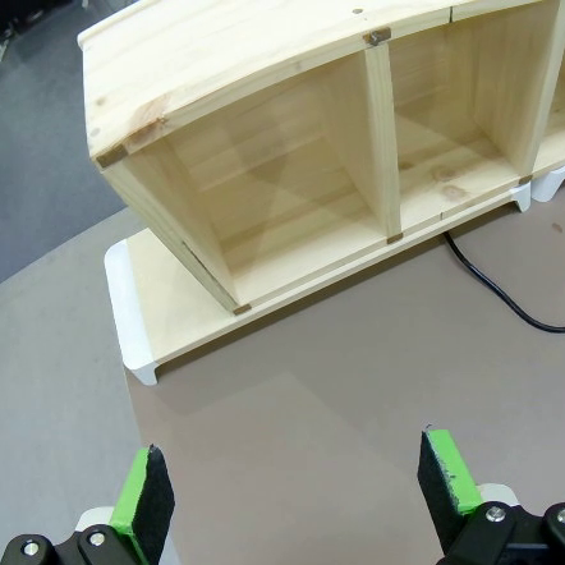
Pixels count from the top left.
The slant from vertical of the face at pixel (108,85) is 89 deg.
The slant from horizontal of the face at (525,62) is 89 deg.
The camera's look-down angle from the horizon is 60 deg.
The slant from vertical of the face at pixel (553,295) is 90 deg.
